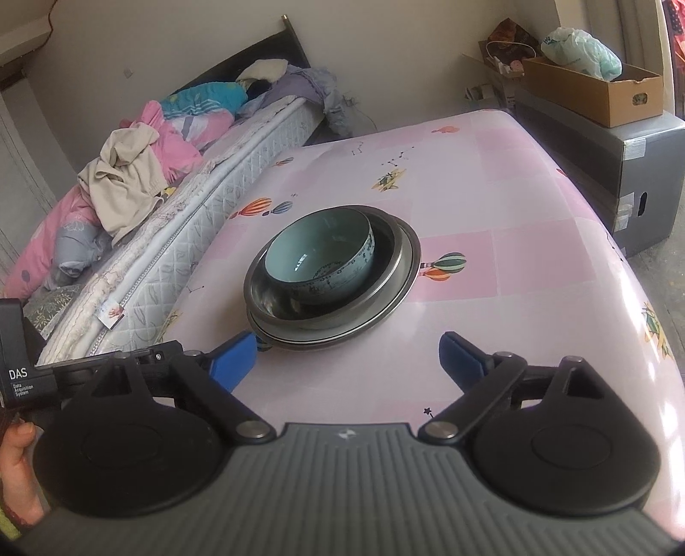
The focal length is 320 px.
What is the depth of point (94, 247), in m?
0.89
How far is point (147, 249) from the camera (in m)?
0.69
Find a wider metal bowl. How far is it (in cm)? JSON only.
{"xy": [267, 302], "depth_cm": 32.2}
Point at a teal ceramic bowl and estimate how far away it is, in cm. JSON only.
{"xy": [320, 259], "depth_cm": 36.5}
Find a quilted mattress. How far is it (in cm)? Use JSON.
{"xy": [148, 273], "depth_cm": 69.5}
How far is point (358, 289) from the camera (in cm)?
29.8
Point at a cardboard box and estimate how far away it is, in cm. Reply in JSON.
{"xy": [564, 87], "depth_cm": 62.6}
